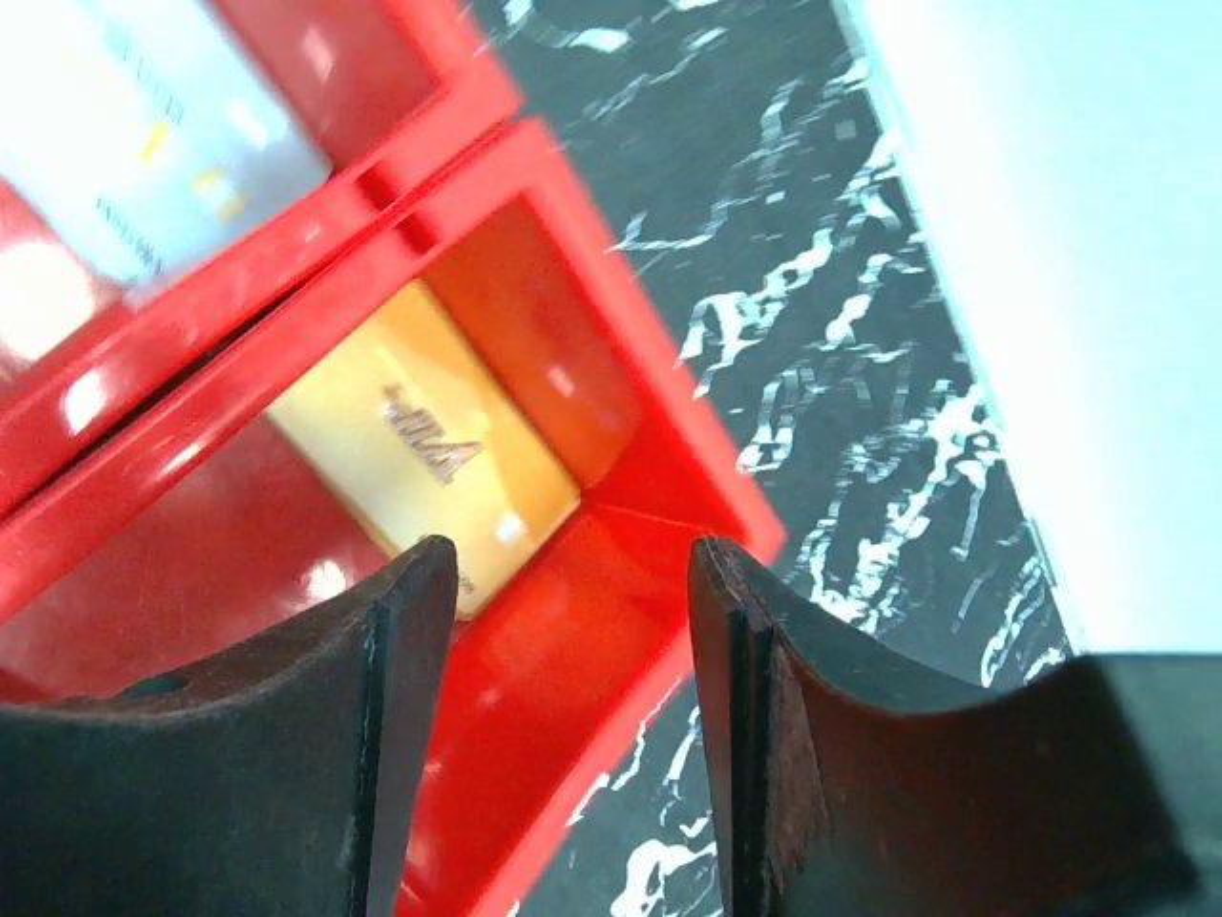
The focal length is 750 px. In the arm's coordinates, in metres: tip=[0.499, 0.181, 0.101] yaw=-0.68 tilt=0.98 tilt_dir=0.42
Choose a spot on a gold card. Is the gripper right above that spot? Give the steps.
Gold card: at (401, 415)
Going straight down, the gripper lands at: (419, 512)
Error right in the image ≈ -0.006 m
Error up in the image ≈ 0.028 m
Image right, in the arm's axes = (cos(yaw), sin(yaw)) = (cos(-0.68), sin(-0.68)) = (0.778, -0.629)
Image up, in the arm's axes = (-sin(yaw), cos(yaw)) = (0.629, 0.778)
Move = error right × image right + error up × image up = -0.006 × (0.778, -0.629) + 0.028 × (0.629, 0.778) = (0.013, 0.026) m
Goal = tip + move = (0.499, 0.181) + (0.013, 0.026) = (0.512, 0.207) m
Length of the move = √(0.013² + 0.026²) = 0.029 m
Lined up (within 0.02 m)? 0.029 ≥ 0.02, so no
